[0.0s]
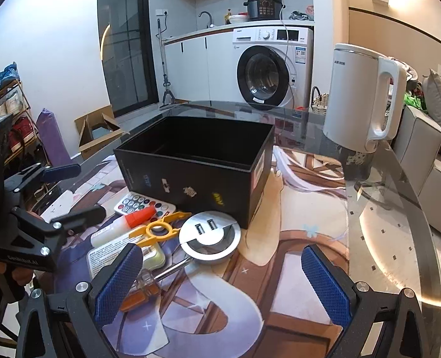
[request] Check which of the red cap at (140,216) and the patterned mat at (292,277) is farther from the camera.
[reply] red cap
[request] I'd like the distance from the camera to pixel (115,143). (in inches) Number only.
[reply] 17.0
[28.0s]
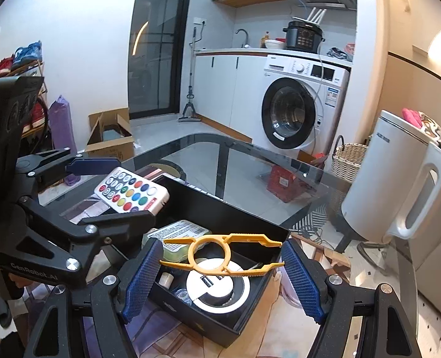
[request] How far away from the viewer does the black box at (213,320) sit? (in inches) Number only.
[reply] 4.0
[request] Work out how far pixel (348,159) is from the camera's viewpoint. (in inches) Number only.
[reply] 34.8
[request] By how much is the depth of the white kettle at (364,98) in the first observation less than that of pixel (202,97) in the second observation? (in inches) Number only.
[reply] 72.1
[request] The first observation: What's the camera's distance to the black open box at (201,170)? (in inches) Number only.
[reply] 7.0
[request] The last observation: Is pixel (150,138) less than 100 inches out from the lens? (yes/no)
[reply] Yes.
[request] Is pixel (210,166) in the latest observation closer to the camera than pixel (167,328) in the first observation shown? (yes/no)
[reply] No.
